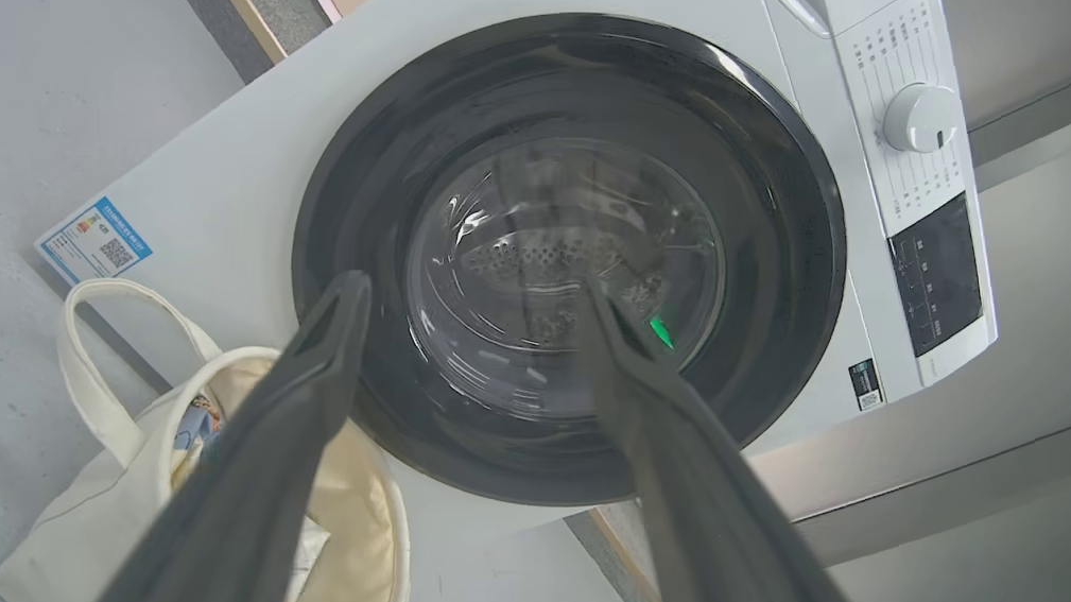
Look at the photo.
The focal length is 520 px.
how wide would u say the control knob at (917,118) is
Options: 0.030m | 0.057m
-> 0.057m
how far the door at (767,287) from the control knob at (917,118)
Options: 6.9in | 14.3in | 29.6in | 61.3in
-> 6.9in
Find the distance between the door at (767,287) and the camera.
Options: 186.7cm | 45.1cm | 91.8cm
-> 45.1cm
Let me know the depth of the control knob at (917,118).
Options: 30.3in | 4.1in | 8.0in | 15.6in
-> 15.6in
